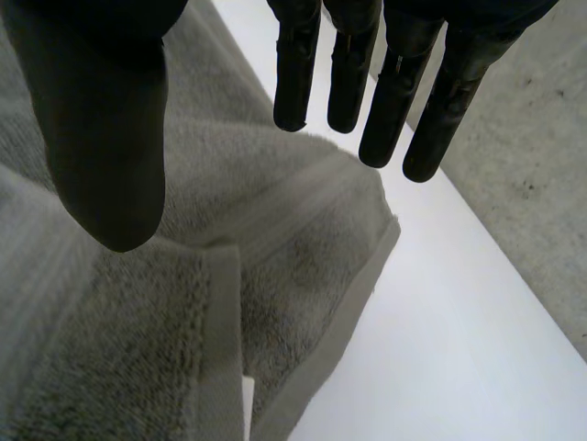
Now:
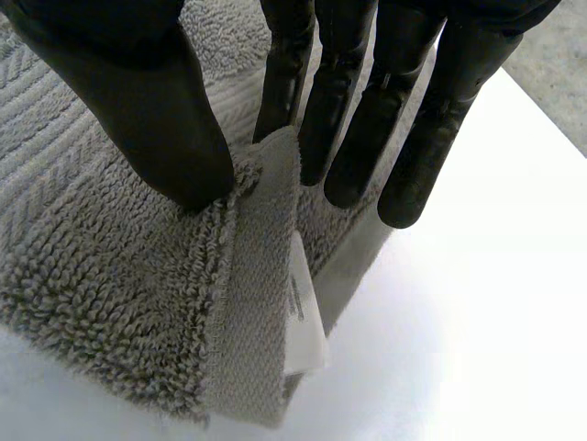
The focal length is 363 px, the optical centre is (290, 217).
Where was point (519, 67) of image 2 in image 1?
[467, 186]
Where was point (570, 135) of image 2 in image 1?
[508, 253]
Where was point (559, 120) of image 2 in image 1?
[499, 238]
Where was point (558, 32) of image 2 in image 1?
[498, 164]
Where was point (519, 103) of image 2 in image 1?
[464, 223]
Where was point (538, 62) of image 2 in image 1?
[483, 185]
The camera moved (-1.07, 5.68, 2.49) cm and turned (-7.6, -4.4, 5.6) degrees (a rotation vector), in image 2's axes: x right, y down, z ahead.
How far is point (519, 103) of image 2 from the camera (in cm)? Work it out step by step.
Same point in image 1: (464, 223)
Lens distortion: small
Without the rotation = (464, 223) rotated by (7.6, 4.4, -5.6) degrees = (499, 155)
Shift in y = 155 - 103 = 52 px
Pixels from centre = 155 - 217 = -62 px
Depth = (focal length * move down - pixels from centre * move ahead) / shift = (363 * 5.68 - (-62) * 2.49) / 52 = (2061.84 - (-154.38)) / 52 = 2216.22 / 52 = 42.6 cm
